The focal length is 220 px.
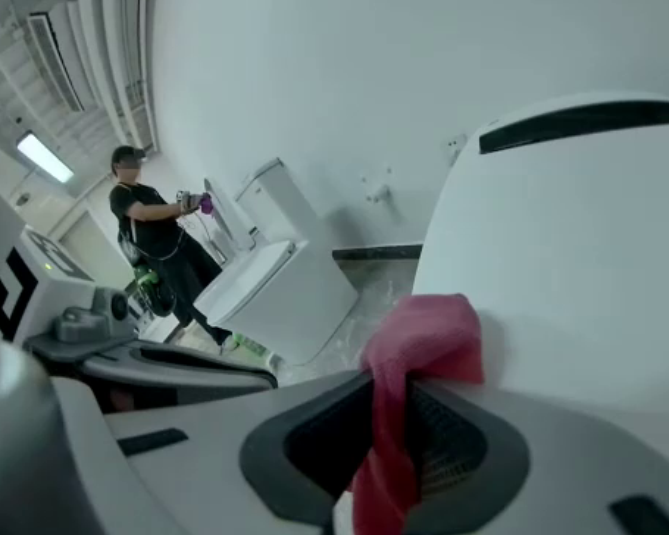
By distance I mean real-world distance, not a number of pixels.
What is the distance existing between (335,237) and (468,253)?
1.221 m

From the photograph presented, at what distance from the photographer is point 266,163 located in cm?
77.3

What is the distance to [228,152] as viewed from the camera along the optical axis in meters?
1.527

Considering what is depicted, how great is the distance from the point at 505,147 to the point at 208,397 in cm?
39.3

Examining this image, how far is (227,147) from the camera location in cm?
149.8

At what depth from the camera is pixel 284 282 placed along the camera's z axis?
84.0 centimetres

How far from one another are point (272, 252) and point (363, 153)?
0.534 metres

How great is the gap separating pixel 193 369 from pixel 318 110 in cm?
95.4

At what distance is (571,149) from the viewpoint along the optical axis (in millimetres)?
141

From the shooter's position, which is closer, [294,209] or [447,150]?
[447,150]

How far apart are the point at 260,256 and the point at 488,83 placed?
1.043m

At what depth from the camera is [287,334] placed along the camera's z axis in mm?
884

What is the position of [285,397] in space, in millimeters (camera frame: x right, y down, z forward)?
(-19, 46, 74)

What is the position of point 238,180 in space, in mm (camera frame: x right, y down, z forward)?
(-785, -687, 1724)

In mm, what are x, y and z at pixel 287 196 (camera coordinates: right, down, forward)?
(-182, -266, 833)

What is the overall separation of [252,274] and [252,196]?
0.309m

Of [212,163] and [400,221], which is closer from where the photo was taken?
[400,221]

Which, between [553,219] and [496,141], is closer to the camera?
[553,219]

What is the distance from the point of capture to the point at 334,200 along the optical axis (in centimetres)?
112.4

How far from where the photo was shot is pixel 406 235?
3.140 feet

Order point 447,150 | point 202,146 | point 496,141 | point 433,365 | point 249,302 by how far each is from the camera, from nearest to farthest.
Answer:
point 433,365 → point 496,141 → point 447,150 → point 249,302 → point 202,146

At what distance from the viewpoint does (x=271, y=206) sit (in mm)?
842

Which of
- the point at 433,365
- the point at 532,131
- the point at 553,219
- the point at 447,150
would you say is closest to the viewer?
the point at 433,365
